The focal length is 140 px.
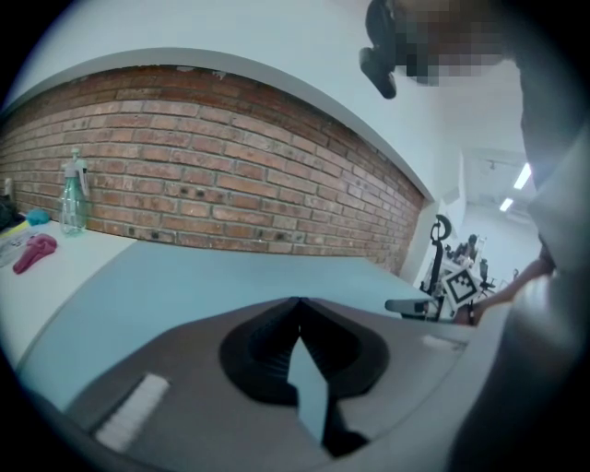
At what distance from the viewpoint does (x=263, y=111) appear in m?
0.413

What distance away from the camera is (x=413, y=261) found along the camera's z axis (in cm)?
126.6

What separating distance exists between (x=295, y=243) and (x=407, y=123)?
3.254 feet

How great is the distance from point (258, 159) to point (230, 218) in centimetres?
24.8

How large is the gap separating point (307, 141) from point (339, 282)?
594 mm

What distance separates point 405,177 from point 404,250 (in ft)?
2.538

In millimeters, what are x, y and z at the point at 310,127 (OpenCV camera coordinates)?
(55, -456, 507)

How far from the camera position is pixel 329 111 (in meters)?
0.451

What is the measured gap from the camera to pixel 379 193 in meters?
0.812

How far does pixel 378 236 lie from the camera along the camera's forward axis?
3.093 ft

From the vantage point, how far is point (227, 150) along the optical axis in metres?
0.414

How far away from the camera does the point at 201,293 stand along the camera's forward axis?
28.2 cm

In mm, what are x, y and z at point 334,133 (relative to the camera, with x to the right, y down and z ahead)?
(173, -477, 559)

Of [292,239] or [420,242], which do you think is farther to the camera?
[420,242]

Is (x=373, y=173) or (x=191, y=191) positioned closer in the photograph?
(x=191, y=191)

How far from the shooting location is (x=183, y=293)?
259 millimetres

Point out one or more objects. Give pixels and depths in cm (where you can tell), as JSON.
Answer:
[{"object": "spray bottle", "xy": [74, 194]}, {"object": "brick wall", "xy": [211, 194], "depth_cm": 43.7}]

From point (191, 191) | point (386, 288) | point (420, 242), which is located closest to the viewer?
point (191, 191)
